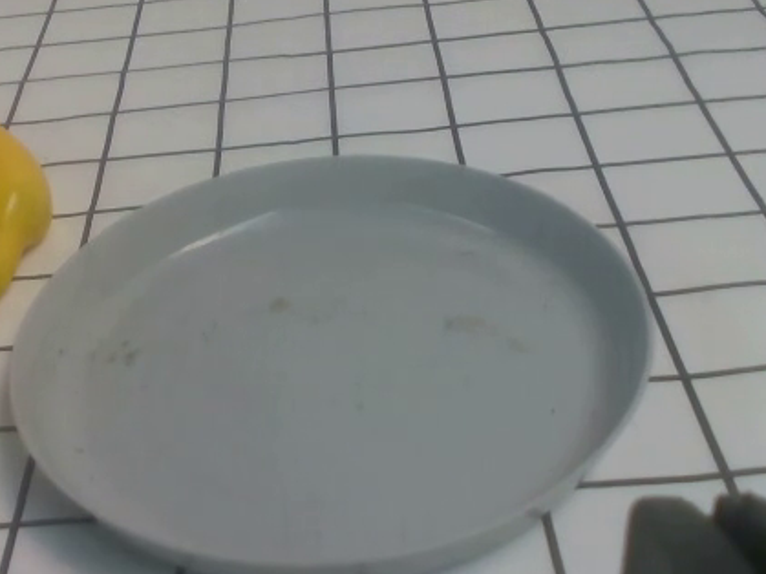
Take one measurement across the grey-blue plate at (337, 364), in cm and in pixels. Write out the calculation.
Physical size ≈ 18.8 cm
Edges: (11, 387), (648, 355)
Size in the image = sqrt((648 - 11)^2 + (387 - 355)^2) = 638 px
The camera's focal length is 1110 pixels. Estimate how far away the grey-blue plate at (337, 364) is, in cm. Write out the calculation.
Depth = focal length * physical size / size in the image = 1110 * 18.8 / 638 = 32.7 cm
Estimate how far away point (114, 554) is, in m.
0.305
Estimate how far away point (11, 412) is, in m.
0.354
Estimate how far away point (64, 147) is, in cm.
48.1
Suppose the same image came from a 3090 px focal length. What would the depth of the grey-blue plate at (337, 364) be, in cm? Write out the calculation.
Depth = focal length * physical size / size in the image = 3090 * 18.8 / 638 = 91.1 cm
